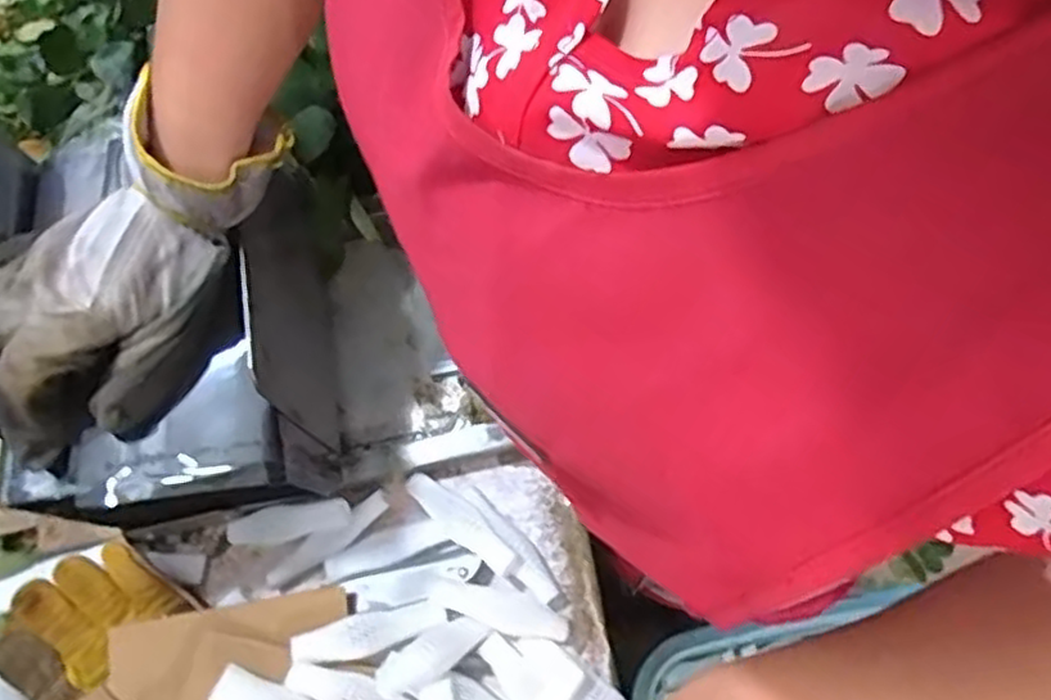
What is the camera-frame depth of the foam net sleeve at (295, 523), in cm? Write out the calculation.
Edge pixels: (225, 535), (351, 512)
Physical size across the line of sight ~ 8.6 cm
Size in pixels = sqrt((351 - 225)**2 + (535 - 512)**2) = 128 px
Focal length ~ 770 px
Distance = focal length * physical size / size in pixels = 770 * 8.6 / 128 = 51.7 cm
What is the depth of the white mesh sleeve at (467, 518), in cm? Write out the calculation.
Edge pixels: (415, 474), (511, 574)
Physical size across the line of sight ~ 9.4 cm
Size in pixels = sqrt((511 - 415)**2 + (574 - 474)**2) = 139 px
Distance = focal length * physical size / size in pixels = 770 * 9.4 / 139 = 52.1 cm
